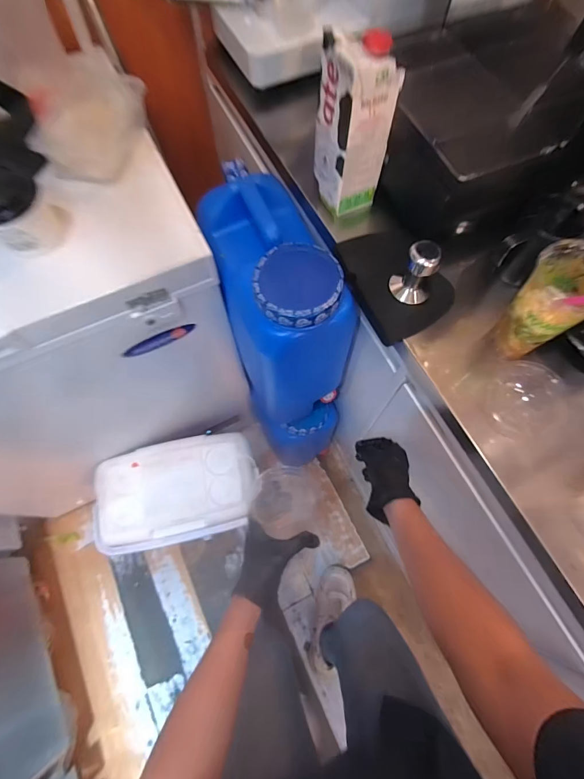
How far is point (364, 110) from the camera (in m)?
0.453
